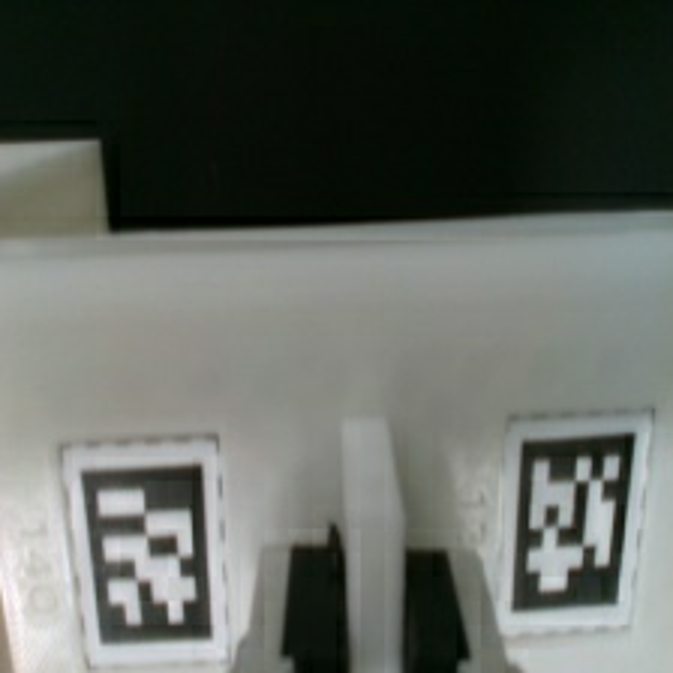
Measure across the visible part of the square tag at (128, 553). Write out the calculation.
True size ~ 2.5 cm
Endpoints: (77, 556), (221, 548)
Size in the image = sqrt((221 - 77)**2 + (556 - 548)**2) = 144 px
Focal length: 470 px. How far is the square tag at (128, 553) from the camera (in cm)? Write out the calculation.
Distance = focal length * true size / size in the image = 470 * 2.5 / 144 = 8.2 cm
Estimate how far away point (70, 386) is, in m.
0.078
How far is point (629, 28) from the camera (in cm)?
12.5
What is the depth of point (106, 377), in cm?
7.8
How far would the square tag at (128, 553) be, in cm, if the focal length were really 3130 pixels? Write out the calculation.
Distance = focal length * true size / size in the image = 3130 * 2.5 / 144 = 54.3 cm
